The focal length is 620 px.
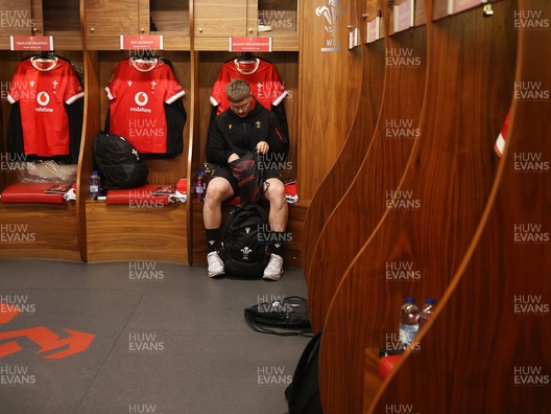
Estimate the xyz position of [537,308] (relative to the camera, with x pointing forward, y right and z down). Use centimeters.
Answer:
(127, 54, 21)

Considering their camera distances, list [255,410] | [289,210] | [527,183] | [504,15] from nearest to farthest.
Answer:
[527,183]
[504,15]
[255,410]
[289,210]

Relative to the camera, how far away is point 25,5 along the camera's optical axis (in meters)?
4.64

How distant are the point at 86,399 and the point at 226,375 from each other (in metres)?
0.59

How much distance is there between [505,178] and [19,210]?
13.4 ft

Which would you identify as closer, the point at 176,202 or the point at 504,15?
the point at 504,15

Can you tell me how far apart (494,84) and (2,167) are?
429 cm

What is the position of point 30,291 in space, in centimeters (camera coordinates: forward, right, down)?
(386, -151, 52)

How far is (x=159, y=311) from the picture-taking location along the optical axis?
351cm

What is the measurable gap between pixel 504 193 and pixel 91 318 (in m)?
2.68

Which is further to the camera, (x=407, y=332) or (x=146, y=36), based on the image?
(x=146, y=36)

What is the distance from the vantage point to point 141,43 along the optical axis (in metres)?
4.50

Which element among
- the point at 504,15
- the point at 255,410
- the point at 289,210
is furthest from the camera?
the point at 289,210

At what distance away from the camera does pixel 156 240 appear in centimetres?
451

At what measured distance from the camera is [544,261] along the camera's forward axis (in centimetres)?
126

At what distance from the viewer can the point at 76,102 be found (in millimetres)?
4811

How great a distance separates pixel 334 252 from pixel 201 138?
253 centimetres

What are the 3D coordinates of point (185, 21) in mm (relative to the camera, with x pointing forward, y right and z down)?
(4872, -706, -1450)

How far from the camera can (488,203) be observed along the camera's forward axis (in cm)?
125

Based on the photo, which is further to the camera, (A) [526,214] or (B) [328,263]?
(B) [328,263]

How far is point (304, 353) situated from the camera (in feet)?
7.56

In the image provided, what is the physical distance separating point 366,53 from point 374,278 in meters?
1.37

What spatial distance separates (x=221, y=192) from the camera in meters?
4.23
